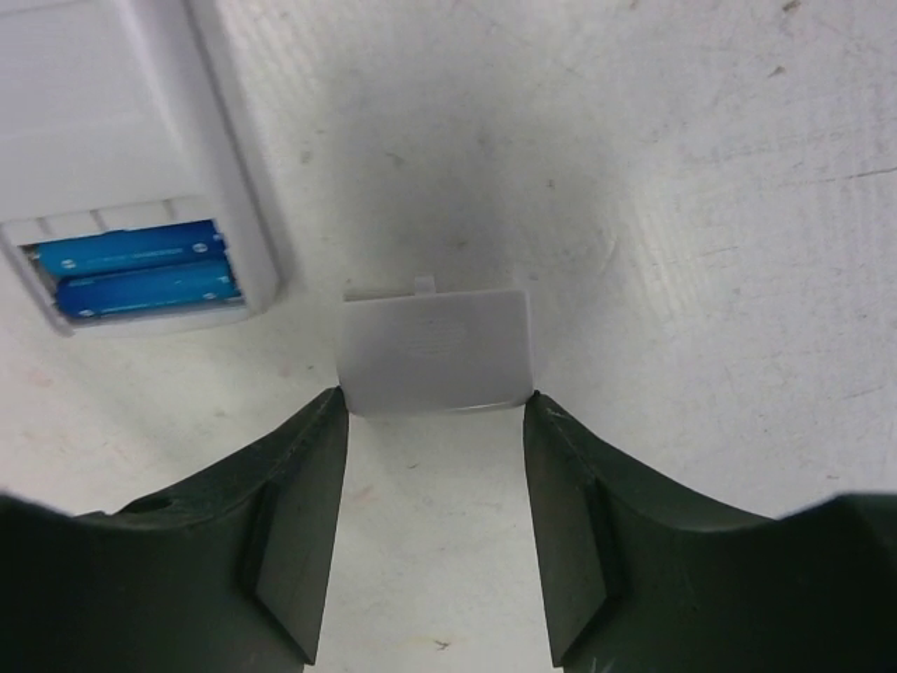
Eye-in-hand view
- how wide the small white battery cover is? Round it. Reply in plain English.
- Measured across, the small white battery cover comes to 2 inches.
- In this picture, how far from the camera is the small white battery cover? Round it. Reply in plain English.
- The camera is separated from the small white battery cover by 5 inches.
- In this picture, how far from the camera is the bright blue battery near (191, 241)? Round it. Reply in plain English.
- The camera is separated from the bright blue battery near (191, 241) by 5 inches.
